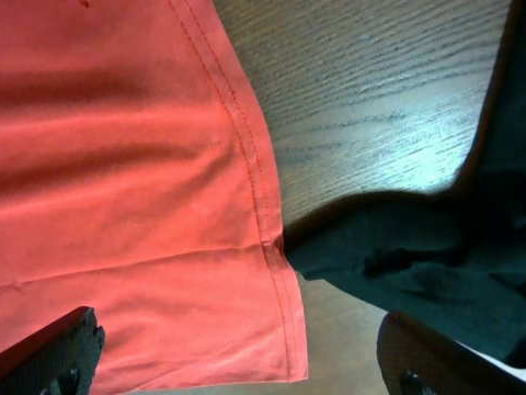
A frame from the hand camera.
Prompt: Would the red cloth seen at (84,187) be on the left or right hand side of a person looking over the camera's shoulder?
1. right
2. left
Response: 2

Prompt: Does the red cloth seen at (84,187) come before or after the image centre in a left-to-right scan?
1. after
2. before
Response: 2

